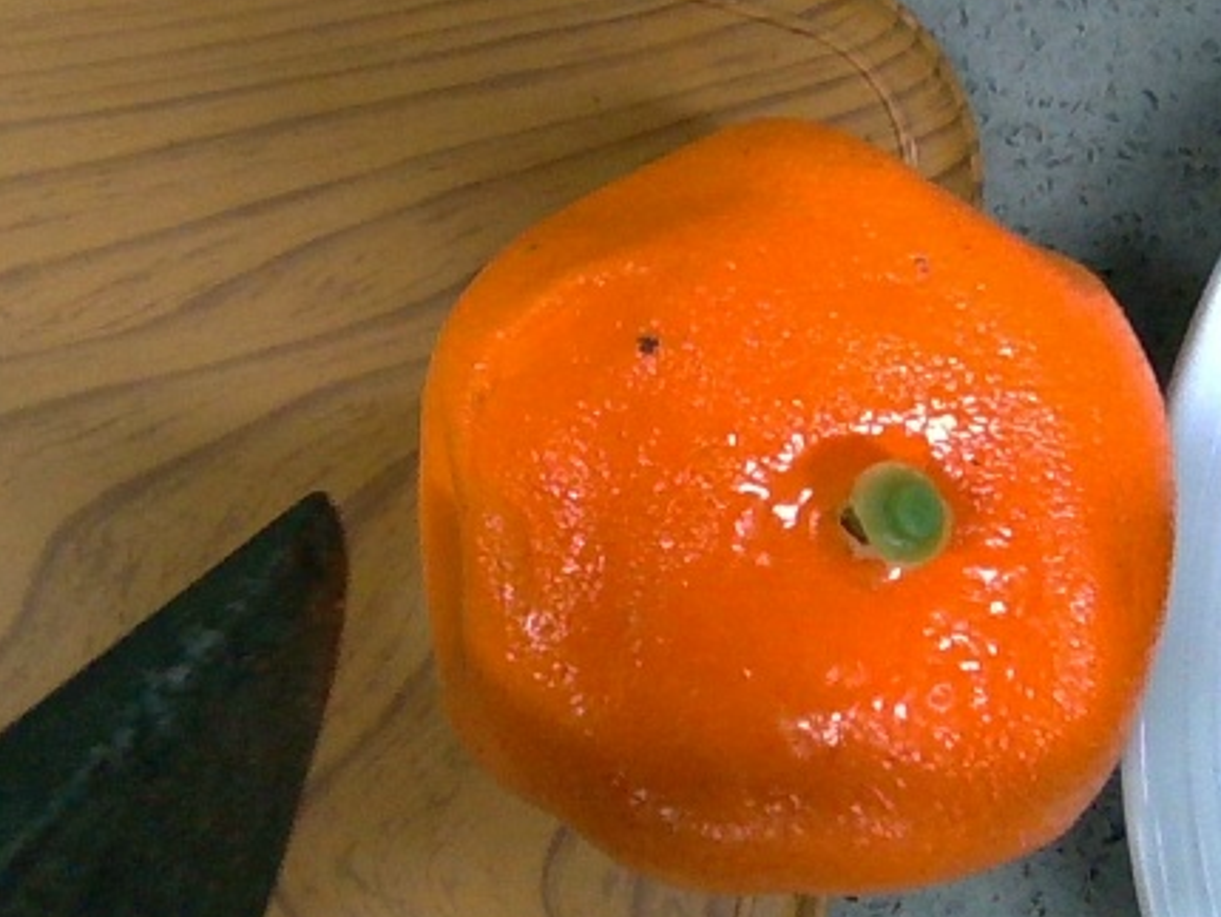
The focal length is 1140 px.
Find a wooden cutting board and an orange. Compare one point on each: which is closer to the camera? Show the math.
Wooden cutting board: at (177, 75), depth ≈ 14.2 cm
Orange: at (765, 685), depth ≈ 8.7 cm
Depths: 8.7 < 14.2
Answer: orange
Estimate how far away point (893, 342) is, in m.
0.089
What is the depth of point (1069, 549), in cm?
9.0
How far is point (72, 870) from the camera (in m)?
0.063
